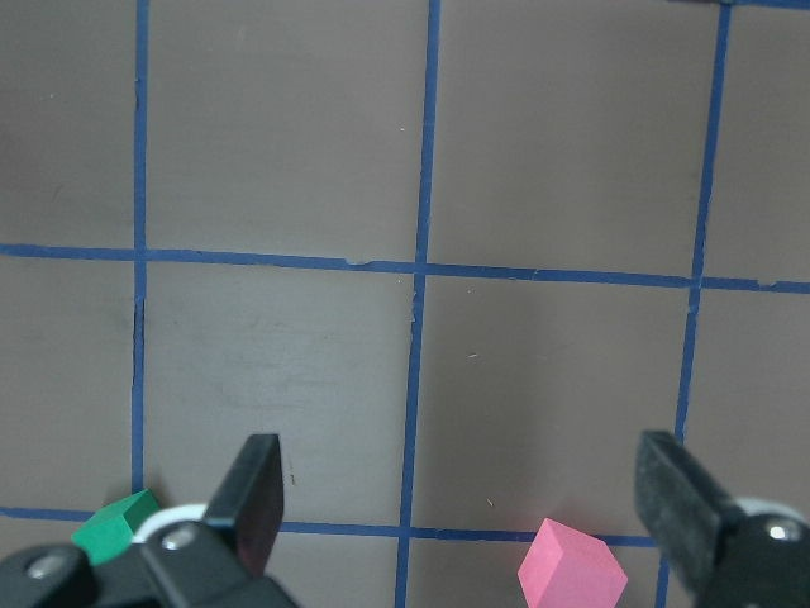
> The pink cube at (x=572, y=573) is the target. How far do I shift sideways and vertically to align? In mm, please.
108 right, 238 down
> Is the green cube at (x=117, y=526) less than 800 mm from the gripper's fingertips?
Yes.
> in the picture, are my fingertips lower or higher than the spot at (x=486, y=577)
Higher.
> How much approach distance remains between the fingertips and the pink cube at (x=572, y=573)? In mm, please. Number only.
272
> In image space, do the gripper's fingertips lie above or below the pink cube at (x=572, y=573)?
Above.
